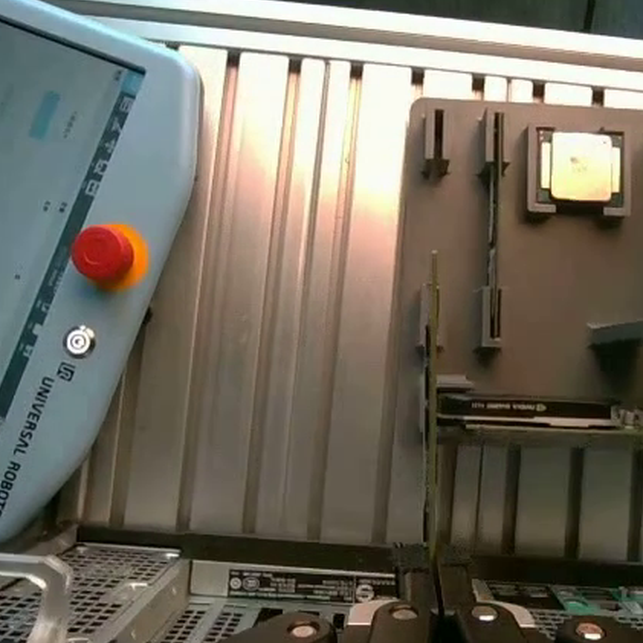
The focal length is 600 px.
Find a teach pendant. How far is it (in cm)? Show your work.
Pixel: (25, 248)
Opposite edges: (58, 8), (58, 489)
Apparent span = 489 - 8 = 481 px
Actual span ≈ 27.2 cm
Distance = focal length · actual span / apparent span = 600 · 27.2 / 481 = 33.9 cm
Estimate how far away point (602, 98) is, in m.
0.399
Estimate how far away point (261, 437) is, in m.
0.366
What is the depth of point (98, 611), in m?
0.267
